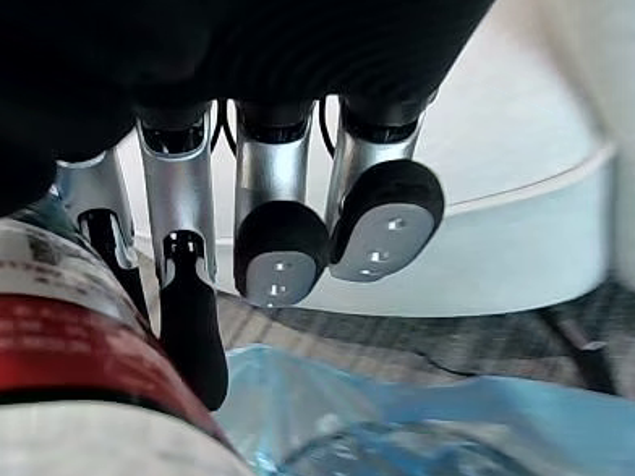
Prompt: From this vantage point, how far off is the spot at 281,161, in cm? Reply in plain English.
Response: Estimated at 11.6 cm.

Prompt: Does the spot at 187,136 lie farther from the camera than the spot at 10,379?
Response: yep

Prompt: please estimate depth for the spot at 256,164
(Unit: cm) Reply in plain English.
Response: I'd say 11.7 cm.

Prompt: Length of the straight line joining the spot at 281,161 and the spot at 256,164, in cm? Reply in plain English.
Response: Estimated: 0.6 cm.

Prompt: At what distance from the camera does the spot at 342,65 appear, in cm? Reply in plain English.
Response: Maybe 7.0 cm.

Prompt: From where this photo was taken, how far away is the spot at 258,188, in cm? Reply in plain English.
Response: Around 12.0 cm.

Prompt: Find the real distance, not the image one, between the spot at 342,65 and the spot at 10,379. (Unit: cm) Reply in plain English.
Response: Somewhere around 6.3 cm.

